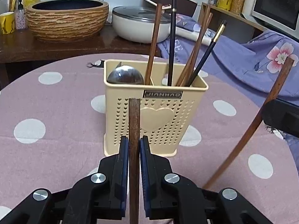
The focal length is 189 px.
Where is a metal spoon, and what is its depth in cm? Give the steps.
Position in the image: (126, 77)
Edge pixels: (109, 74), (142, 75)
Span in pixels = √((142 − 109)² + (75 − 74)²) = 33 px
True span ≈ 4.1 cm
Depth = focal length × true span ÷ span in pixels = 189 × 4.1 ÷ 33 = 23.5 cm
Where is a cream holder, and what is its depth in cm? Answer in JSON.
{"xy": [155, 116], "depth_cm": 26.3}
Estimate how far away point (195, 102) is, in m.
0.258
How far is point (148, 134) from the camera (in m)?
0.288
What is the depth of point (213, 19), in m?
1.258
